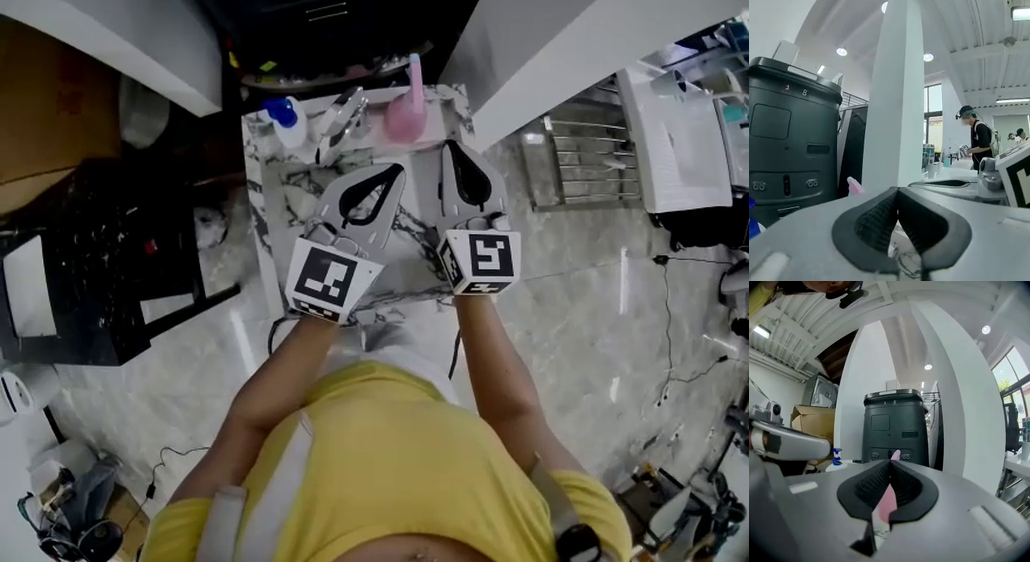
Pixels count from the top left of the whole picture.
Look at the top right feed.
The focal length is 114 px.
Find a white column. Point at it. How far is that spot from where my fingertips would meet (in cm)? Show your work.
Where the fingertips would meet: pixel (902, 185), depth ≈ 11.0 cm
White column: pixel (895, 93), depth ≈ 48.9 cm
Forward = object depth − fingertip depth = 48.9 − 11.0 = 37.9 cm
Right of the fingertips ≈ -0.6 cm
Down from the fingertips ≈ -22.9 cm
Total distance = √(forward² + right² + down²) = √(37.9² + (-0.6)² + (-22.9)²) = 44.3 cm
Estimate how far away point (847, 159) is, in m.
0.82
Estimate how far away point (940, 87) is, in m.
5.60
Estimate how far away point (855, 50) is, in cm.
450.0
